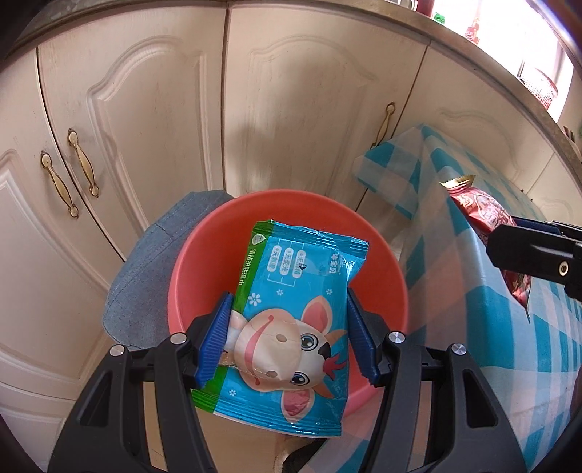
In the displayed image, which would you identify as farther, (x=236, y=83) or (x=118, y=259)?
(x=236, y=83)

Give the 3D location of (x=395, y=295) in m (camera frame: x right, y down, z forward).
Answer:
(0.105, 0.056, 0.193)

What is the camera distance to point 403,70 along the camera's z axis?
0.955 ft

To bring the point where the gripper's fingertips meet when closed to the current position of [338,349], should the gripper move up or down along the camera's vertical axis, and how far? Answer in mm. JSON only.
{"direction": "down", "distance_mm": 19}

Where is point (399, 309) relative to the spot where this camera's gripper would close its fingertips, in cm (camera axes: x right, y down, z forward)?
(10.4, 3.1, 5.1)

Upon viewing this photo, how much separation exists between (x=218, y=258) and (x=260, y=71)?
1.399 feet

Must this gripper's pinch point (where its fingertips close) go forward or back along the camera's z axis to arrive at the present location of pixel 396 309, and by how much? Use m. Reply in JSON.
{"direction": "forward", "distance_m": 0.055}

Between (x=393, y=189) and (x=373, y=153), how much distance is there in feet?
0.289

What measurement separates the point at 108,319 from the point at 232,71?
21.39 inches

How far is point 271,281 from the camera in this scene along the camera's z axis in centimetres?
11.9

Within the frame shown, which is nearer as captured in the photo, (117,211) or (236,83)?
(117,211)

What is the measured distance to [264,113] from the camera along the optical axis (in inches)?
18.81

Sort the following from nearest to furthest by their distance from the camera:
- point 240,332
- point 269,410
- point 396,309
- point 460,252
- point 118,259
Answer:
point 269,410, point 240,332, point 460,252, point 396,309, point 118,259

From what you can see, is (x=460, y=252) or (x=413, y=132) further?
(x=413, y=132)

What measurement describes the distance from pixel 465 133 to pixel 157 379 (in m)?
0.555

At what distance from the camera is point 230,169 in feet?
2.153

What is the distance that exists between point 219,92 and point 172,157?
0.679 ft

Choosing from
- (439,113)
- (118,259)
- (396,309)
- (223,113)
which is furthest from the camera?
(223,113)

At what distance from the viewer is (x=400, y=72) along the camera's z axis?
0.298 meters

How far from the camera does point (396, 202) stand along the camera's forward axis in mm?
442

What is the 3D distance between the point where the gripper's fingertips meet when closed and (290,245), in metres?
0.031

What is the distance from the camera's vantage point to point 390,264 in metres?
0.209

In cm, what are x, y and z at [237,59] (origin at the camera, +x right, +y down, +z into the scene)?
(-11.6, -41.3, 38.5)

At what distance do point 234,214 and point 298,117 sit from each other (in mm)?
355

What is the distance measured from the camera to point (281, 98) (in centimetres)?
43.3

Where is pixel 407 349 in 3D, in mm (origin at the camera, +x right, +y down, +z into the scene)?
(44, 41, 66)

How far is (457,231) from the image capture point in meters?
0.153
